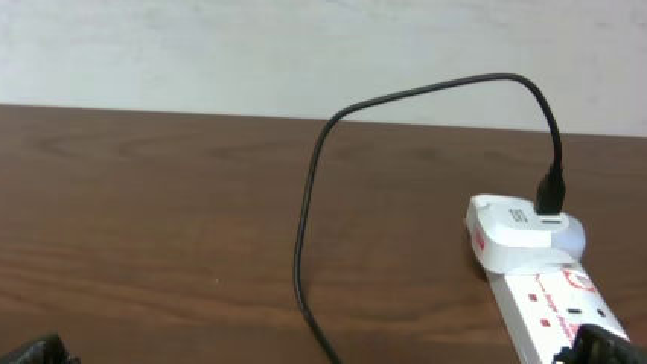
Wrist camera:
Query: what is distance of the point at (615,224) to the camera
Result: 0.443 meters
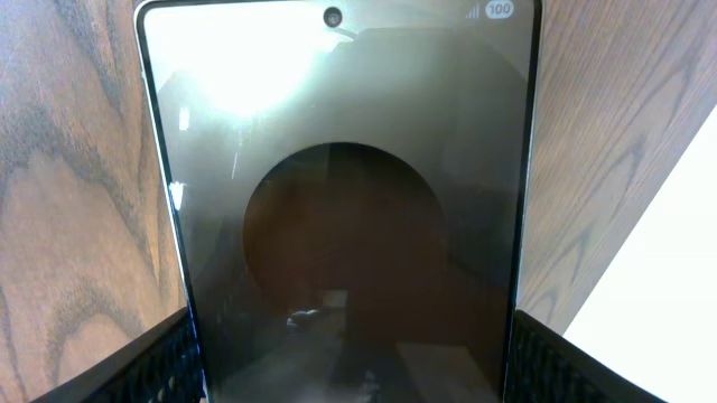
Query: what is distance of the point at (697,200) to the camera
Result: 0.406 meters
